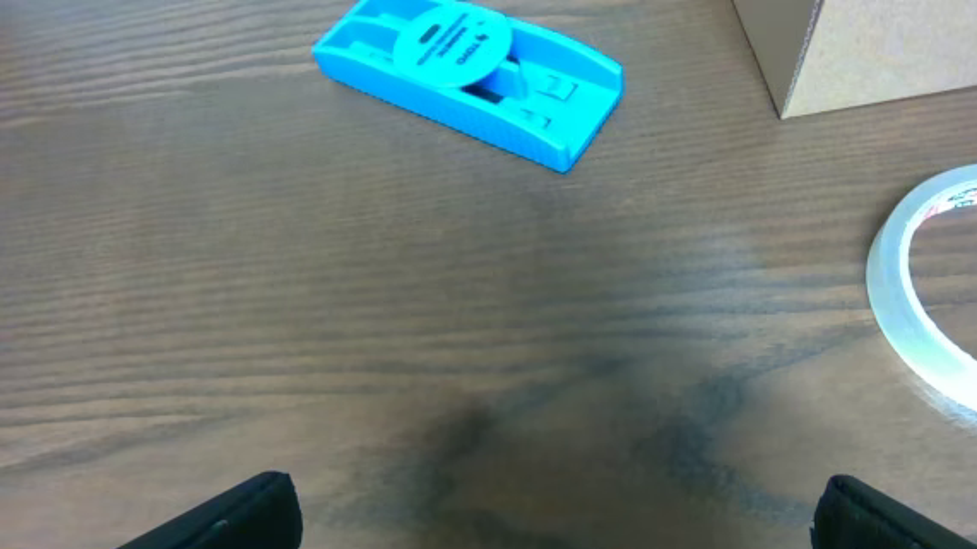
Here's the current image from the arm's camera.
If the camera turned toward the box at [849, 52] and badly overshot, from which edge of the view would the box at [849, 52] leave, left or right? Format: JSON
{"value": "left"}

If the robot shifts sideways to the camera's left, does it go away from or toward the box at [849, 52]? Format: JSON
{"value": "away from"}

